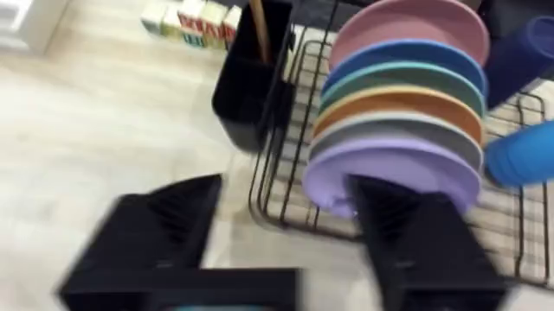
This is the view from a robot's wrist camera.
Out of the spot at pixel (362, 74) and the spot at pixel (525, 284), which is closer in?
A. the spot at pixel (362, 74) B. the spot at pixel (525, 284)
A. the spot at pixel (362, 74)
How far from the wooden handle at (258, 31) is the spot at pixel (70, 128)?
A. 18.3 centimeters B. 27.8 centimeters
B. 27.8 centimeters
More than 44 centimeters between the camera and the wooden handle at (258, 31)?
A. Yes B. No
B. No
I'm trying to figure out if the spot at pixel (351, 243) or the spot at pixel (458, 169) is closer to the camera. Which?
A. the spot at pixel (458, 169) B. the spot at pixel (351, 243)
A. the spot at pixel (458, 169)
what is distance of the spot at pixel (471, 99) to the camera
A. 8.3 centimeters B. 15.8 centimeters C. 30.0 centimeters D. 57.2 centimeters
C. 30.0 centimeters
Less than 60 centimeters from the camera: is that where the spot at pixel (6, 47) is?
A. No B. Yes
B. Yes
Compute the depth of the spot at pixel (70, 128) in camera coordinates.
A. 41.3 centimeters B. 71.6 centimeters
A. 41.3 centimeters
